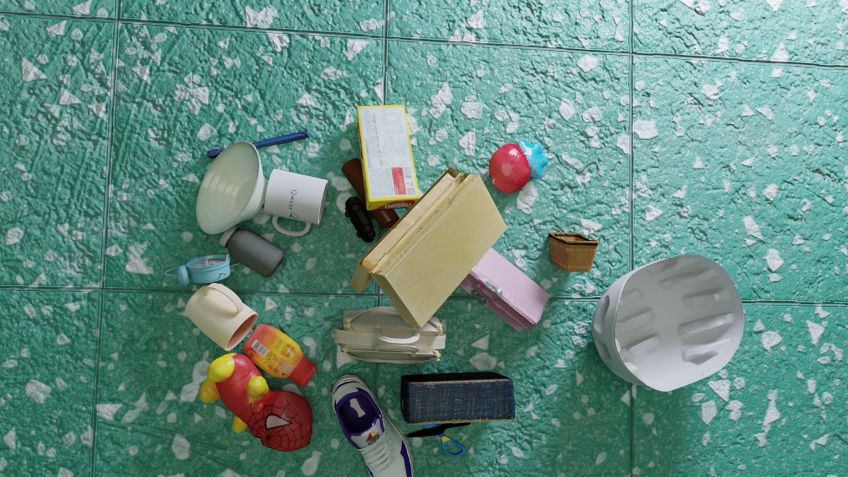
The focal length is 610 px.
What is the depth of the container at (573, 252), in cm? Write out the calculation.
Opposite edges: (549, 244), (598, 244)
Real size ~ 9.2 cm
Size in the image = 598 - 549 = 49 px
Depth = focal length * real size / size in the image = 610 * 9.2 / 49 = 114.5 cm
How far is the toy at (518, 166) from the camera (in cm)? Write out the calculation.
Opposite edges: (490, 179), (542, 148)
Real size ~ 11.5 cm
Size in the image = sqrt((542 - 490)**2 + (179 - 148)**2) = 61 px
Depth = focal length * real size / size in the image = 610 * 11.5 / 61 = 115.0 cm
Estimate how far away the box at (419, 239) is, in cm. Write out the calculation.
Opposite edges: (484, 185), (387, 297)
Real size ~ 25.3 cm
Size in the image = sqrt((484 - 387)**2 + (297 - 185)**2) = 148 px
Depth = focal length * real size / size in the image = 610 * 25.3 / 148 = 104.3 cm
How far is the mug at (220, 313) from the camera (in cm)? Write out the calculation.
Opposite edges: (195, 291), (245, 336)
Real size ~ 11.9 cm
Size in the image = sqrt((245 - 195)**2 + (336 - 291)**2) = 67 px
Depth = focal length * real size / size in the image = 610 * 11.9 / 67 = 108.3 cm
